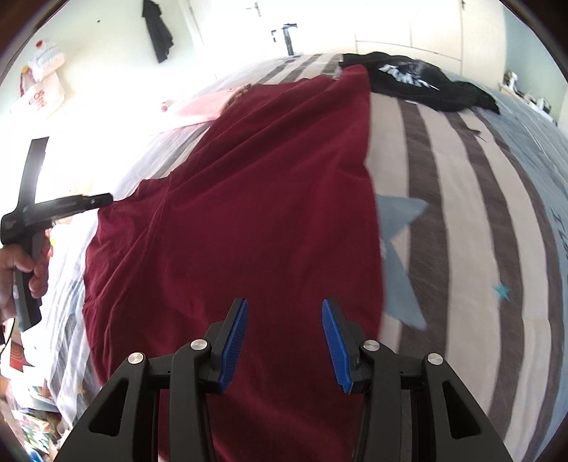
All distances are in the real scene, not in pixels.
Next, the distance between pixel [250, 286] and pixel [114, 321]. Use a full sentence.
The distance separating pixel [250, 286] and pixel [114, 321] is roughly 14.1 centimeters.
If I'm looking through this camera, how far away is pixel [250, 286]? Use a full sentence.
The distance from the camera to pixel [250, 286] is 16.8 centimeters.
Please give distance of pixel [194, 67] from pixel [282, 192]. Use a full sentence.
Going straight from pixel [194, 67] to pixel [282, 192] covers 259.8 centimeters.
